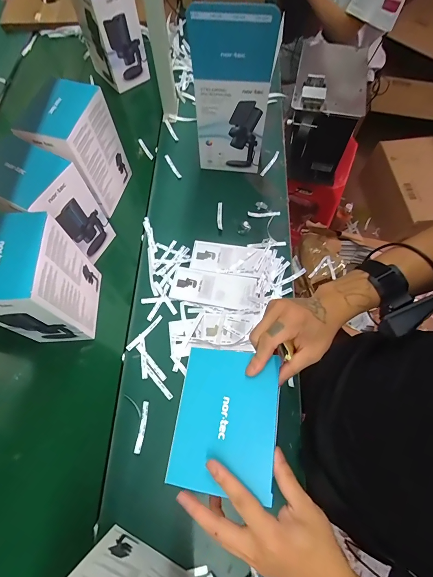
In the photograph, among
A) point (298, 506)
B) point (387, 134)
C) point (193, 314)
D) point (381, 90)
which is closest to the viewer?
point (298, 506)

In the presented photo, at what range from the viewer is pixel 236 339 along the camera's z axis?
60.9 cm

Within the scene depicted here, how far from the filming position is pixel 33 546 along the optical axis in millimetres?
512

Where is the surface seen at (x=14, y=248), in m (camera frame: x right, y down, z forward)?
(-0.302, -0.059, 0.447)

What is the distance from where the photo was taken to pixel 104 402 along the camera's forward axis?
2.313 ft

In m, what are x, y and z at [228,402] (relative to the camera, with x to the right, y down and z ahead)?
(0.013, 0.128, 0.335)

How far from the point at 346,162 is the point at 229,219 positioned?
0.68 m

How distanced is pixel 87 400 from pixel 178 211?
496 mm

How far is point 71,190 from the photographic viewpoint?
535 mm

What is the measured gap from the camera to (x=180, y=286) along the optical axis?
0.66 metres

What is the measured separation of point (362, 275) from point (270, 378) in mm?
170

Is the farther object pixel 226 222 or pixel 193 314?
pixel 226 222

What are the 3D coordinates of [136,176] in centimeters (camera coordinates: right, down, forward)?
(-22.1, -30.9, 82.9)

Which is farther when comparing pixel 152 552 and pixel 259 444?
pixel 152 552

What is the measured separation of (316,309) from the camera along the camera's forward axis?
34.8 centimetres

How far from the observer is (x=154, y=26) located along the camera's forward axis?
2.202ft

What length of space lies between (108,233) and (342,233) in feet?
2.45

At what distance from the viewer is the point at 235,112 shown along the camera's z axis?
0.64 m

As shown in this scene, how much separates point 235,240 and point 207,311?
191mm

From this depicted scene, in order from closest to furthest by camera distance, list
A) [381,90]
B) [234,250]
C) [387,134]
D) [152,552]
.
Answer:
[152,552], [234,250], [381,90], [387,134]

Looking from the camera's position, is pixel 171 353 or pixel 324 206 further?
pixel 324 206

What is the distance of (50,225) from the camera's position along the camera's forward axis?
18.79 inches

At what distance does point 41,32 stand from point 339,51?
1003 millimetres
